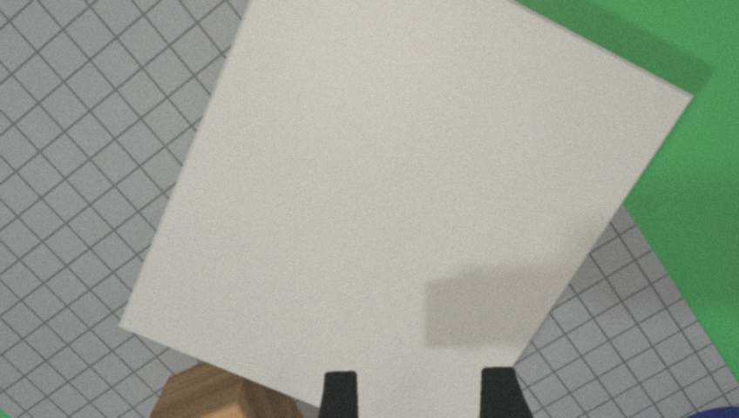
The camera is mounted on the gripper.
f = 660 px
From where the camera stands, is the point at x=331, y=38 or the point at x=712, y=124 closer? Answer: the point at x=331, y=38
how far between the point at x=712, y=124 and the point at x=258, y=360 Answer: about 147 mm
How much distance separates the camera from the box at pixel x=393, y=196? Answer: about 171 mm
